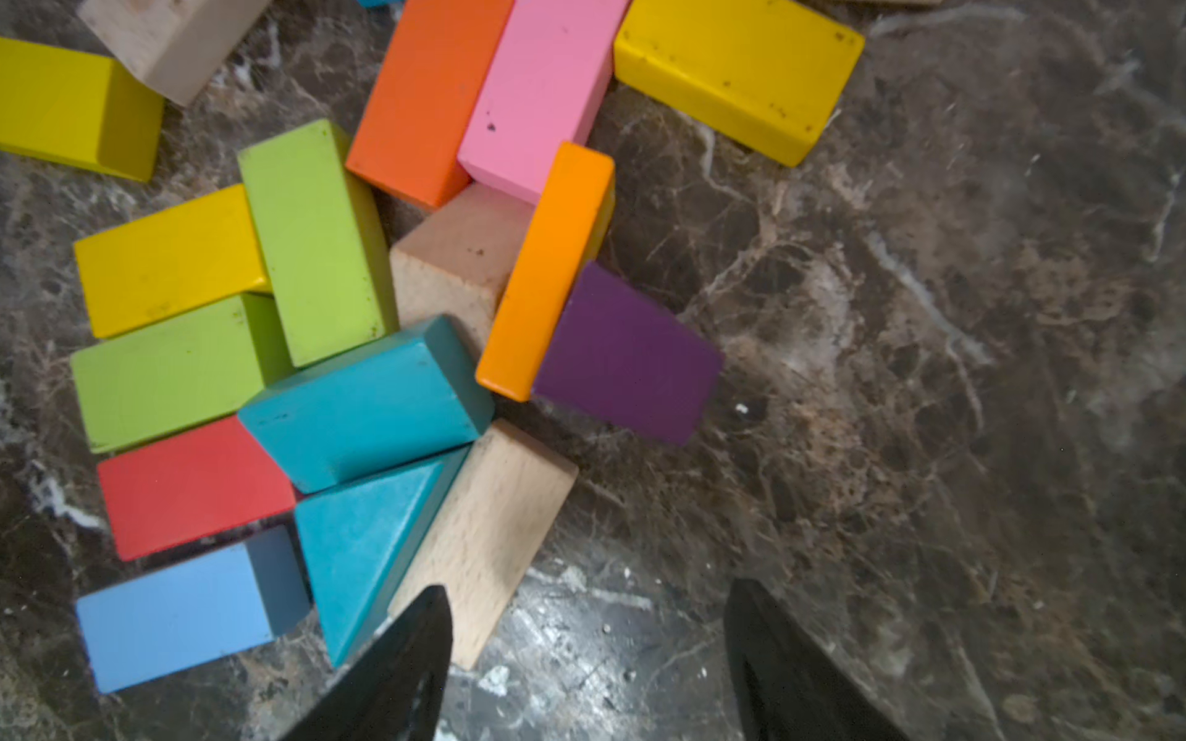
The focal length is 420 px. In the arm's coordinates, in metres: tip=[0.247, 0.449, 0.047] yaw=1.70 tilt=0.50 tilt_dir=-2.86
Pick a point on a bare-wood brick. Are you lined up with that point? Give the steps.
Bare-wood brick: at (487, 533)
Where the gripper would land: (602, 547)
Offset right in the image ≈ -0.031 m
Offset up in the image ≈ 0.007 m
Image right, in the arm's axes = (cos(yaw), sin(yaw)) = (cos(1.70), sin(1.70)) = (-0.129, 0.992)
Image up, in the arm's axes = (-sin(yaw), cos(yaw)) = (-0.992, -0.129)
Move = offset right × image right + offset up × image up = -0.031 × (-0.129, 0.992) + 0.007 × (-0.992, -0.129) = (-0.003, -0.032) m
Goal = tip + move = (0.247, 0.449) + (-0.003, -0.032) = (0.244, 0.417) m
Length of the move = √((-0.003)² + (-0.032)²) = 0.032 m
Lined up (within 0.02 m)? 0.032 ≥ 0.02, so no
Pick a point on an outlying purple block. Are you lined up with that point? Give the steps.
Outlying purple block: at (628, 355)
Where the gripper would land: (602, 547)
Offset right in the image ≈ 0.008 m
Offset up in the image ≈ 0.053 m
Image right, in the arm's axes = (cos(yaw), sin(yaw)) = (cos(1.70), sin(1.70)) = (-0.129, 0.992)
Image up, in the arm's axes = (-sin(yaw), cos(yaw)) = (-0.992, -0.129)
Move = offset right × image right + offset up × image up = 0.008 × (-0.129, 0.992) + 0.053 × (-0.992, -0.129) = (-0.054, 0.001) m
Goal = tip + move = (0.247, 0.449) + (-0.054, 0.001) = (0.193, 0.450) m
Length of the move = √((-0.054)² + 0.001²) = 0.054 m
Lined up (within 0.02 m)? 0.054 ≥ 0.02, so no
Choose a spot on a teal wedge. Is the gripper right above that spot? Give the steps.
Teal wedge: at (361, 545)
Where the gripper would land: (602, 547)
Offset right in the image ≈ -0.059 m
Offset up in the image ≈ 0.008 m
Image right, in the arm's axes = (cos(yaw), sin(yaw)) = (cos(1.70), sin(1.70)) = (-0.129, 0.992)
Image up, in the arm's axes = (-sin(yaw), cos(yaw)) = (-0.992, -0.129)
Move = offset right × image right + offset up × image up = -0.059 × (-0.129, 0.992) + 0.008 × (-0.992, -0.129) = (0.000, -0.060) m
Goal = tip + move = (0.247, 0.449) + (0.000, -0.060) = (0.247, 0.389) m
Length of the move = √(0.000² + (-0.060)²) = 0.060 m
Lined up (within 0.02 m)? 0.060 ≥ 0.02, so no
